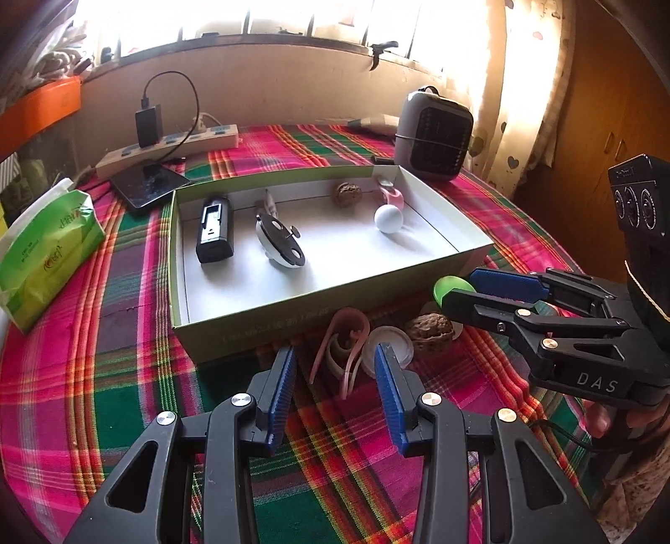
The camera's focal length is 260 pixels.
Does the gap between the lens and the black-and-white disc @ (x=279, y=242) exceed 0.1 meters?
yes
how far away is the power strip @ (x=167, y=146) from the camera in this shot
Use a full sentence.
The power strip @ (x=167, y=146) has a depth from the camera of 0.291 meters.
From the white knob @ (x=388, y=218), how far is the pink clip @ (x=344, y=347)? Use a full sentence.
A string stretched from the white knob @ (x=388, y=218) to the pink clip @ (x=344, y=347) would measure 0.129 meters.
The walnut @ (x=347, y=193) and the grey heater @ (x=433, y=134): which of them is farther from the lens? Use a full sentence.
Comparing the grey heater @ (x=433, y=134) and the walnut @ (x=347, y=193), the more distant object is the grey heater.
